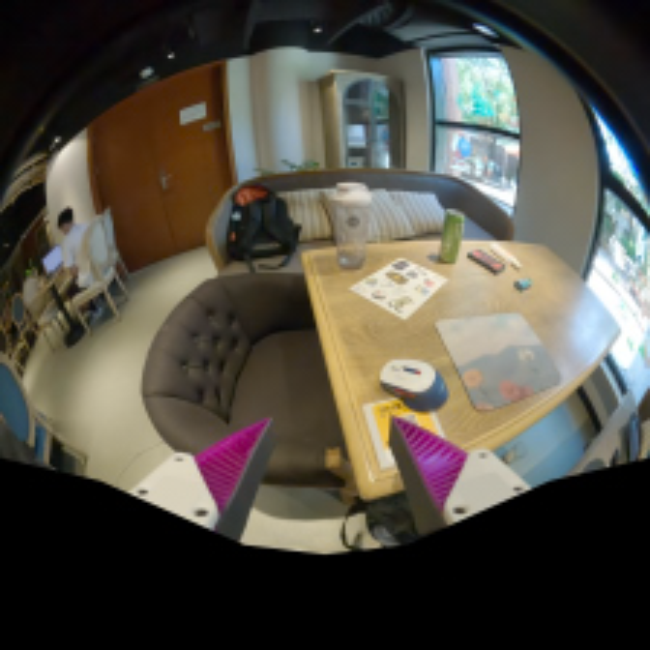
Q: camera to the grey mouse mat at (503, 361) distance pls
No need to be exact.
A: 39 centimetres, roughly.
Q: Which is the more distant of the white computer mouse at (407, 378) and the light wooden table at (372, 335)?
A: I'd go with the light wooden table.
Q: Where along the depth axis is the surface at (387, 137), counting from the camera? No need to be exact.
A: Approximately 247 centimetres.
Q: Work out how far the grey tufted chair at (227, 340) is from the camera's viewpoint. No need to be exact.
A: Depth: 74 centimetres.
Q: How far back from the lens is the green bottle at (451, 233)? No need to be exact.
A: 59 centimetres.
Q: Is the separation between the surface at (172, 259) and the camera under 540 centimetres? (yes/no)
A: Yes.
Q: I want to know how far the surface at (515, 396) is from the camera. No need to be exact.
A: I'd estimate 33 centimetres.
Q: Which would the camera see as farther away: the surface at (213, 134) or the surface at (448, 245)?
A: Probably the surface at (213, 134).
